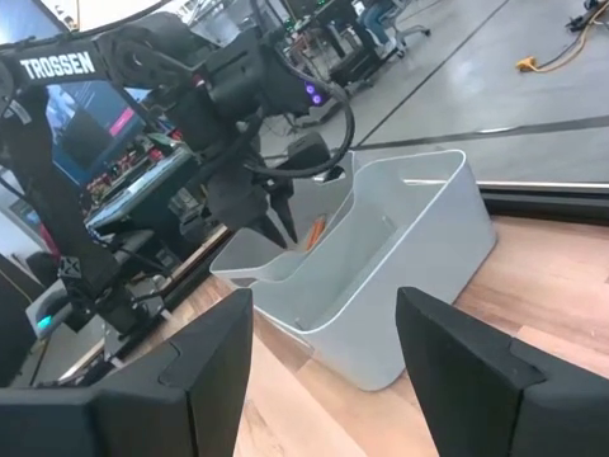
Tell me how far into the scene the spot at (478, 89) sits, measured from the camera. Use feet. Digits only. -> 9.3
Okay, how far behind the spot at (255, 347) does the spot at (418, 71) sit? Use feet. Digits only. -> 11.6
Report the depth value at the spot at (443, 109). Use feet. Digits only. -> 9.7
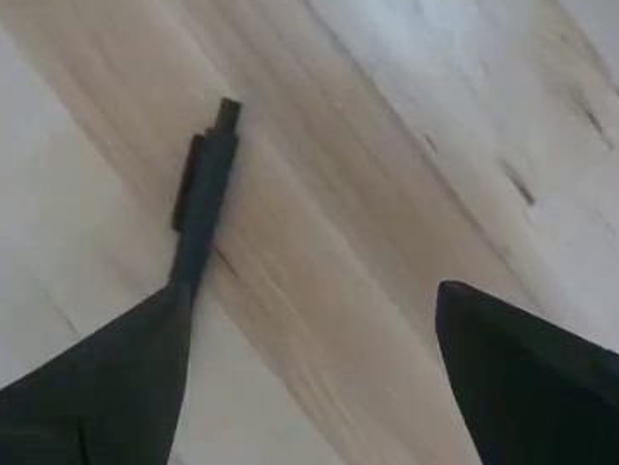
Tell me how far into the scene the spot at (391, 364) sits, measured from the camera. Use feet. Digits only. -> 0.6
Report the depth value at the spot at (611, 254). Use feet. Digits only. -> 0.6
